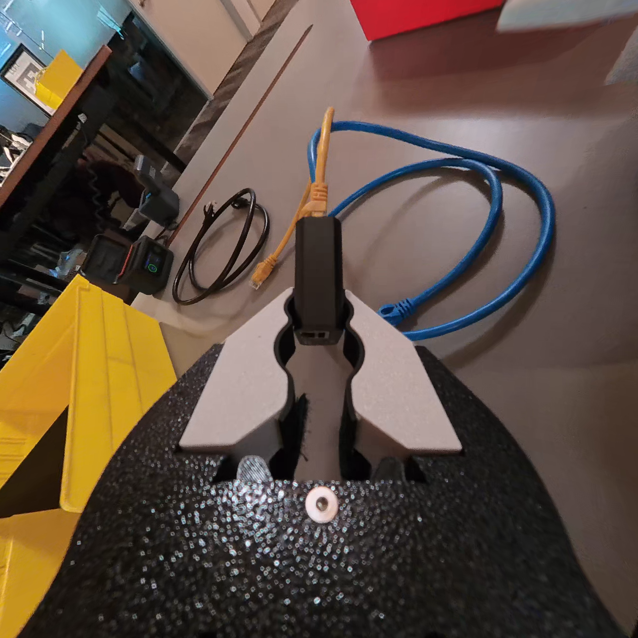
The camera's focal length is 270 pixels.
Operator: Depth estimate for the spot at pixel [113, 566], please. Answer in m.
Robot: I'd estimate 0.042 meters.
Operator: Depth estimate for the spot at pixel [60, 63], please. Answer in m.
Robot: I'd estimate 1.282 meters.
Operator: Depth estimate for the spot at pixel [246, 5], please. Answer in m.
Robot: I'd estimate 3.282 meters.
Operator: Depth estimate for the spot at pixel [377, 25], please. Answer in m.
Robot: I'd estimate 0.337 meters.
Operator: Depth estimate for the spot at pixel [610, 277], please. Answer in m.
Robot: I'd estimate 0.135 meters.
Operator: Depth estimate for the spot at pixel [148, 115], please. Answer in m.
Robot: I'd estimate 3.067 meters.
